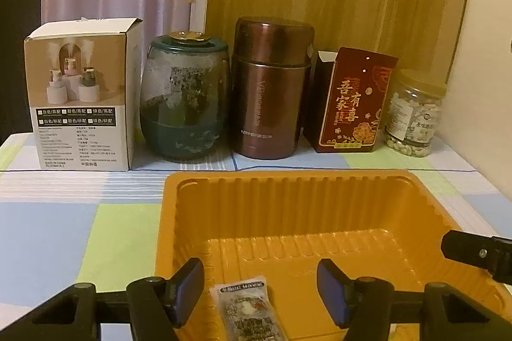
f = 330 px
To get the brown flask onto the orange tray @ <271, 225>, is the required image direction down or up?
down
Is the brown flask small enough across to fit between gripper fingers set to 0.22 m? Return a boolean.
true
